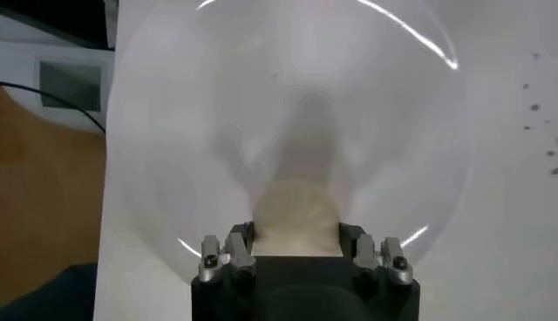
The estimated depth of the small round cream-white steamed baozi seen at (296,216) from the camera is 22.7 cm.
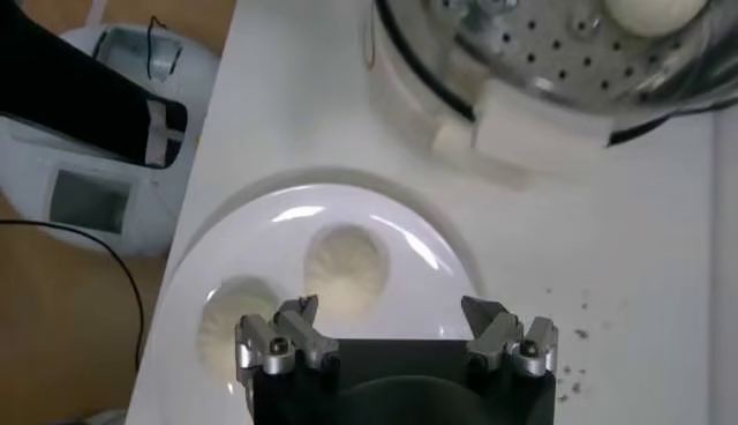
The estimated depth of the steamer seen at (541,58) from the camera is 29.3 cm.
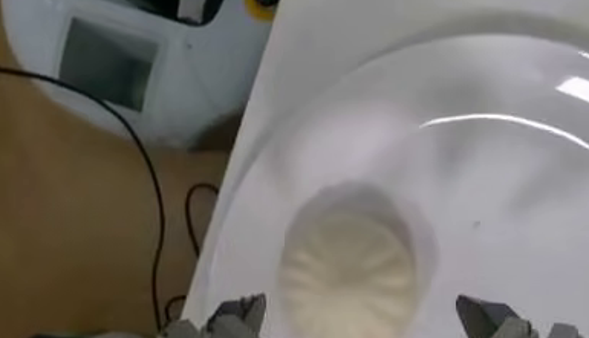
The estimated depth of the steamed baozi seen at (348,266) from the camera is 25.3 cm.
